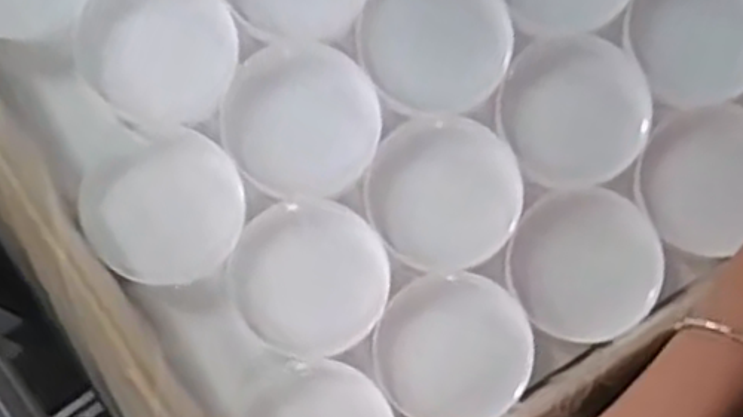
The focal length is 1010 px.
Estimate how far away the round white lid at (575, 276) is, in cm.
50.6
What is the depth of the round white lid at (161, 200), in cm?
49.6
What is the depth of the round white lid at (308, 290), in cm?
50.0
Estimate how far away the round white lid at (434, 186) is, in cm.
50.8
